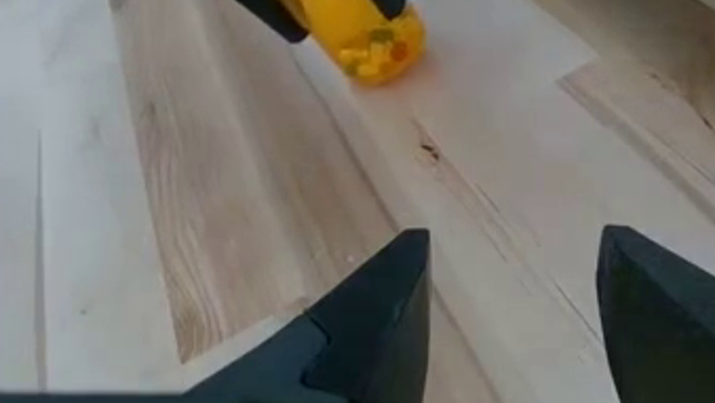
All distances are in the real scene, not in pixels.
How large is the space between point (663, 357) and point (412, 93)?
0.200 metres

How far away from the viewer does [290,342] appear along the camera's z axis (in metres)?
0.070

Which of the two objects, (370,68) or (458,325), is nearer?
(458,325)

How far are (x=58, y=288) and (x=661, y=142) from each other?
0.722ft

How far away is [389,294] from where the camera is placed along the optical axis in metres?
0.080

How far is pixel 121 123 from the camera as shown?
323 mm

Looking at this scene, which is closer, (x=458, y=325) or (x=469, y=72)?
(x=458, y=325)

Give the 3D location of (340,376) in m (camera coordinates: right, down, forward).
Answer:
(-0.001, 0.015, 0.063)

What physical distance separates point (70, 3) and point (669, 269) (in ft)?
1.390

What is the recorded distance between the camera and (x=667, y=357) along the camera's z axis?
0.075m

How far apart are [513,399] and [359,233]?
0.078m

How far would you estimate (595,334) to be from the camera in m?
0.179

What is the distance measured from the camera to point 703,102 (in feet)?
0.695

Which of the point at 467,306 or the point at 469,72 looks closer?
the point at 467,306

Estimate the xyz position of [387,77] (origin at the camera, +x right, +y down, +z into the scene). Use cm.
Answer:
(1.3, -5.0, 27.3)

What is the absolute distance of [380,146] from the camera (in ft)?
0.833

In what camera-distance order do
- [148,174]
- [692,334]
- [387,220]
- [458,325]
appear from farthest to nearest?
[148,174] > [387,220] > [458,325] > [692,334]

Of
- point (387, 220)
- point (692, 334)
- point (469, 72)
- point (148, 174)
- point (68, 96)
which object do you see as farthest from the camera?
point (68, 96)

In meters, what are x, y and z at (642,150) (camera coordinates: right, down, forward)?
(0.092, -0.016, 0.209)

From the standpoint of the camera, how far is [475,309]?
0.198 metres

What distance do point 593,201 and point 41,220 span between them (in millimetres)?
221

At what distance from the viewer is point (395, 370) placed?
7.6 cm

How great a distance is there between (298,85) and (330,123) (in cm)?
3.3
